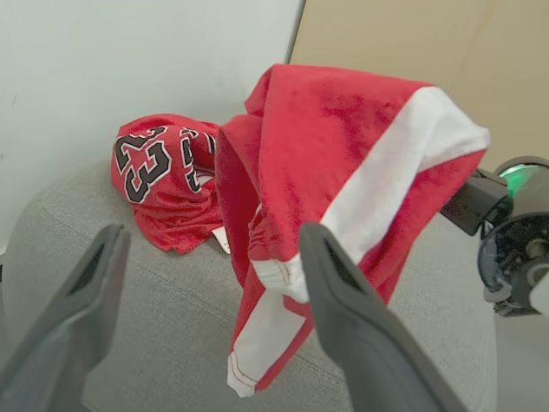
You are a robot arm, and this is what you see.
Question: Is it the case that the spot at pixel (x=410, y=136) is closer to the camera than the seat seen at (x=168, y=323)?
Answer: Yes.

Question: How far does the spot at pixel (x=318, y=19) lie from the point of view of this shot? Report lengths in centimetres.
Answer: Approximately 155.7 centimetres.

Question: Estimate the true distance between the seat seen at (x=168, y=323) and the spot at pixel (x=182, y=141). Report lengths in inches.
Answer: Approximately 6.9 inches.

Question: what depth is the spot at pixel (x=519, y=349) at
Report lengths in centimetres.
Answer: Approximately 99.3 centimetres.

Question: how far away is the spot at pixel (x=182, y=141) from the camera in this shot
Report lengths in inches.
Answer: Approximately 15.5 inches.

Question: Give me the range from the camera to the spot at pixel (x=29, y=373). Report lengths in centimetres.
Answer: Approximately 6.3 centimetres.

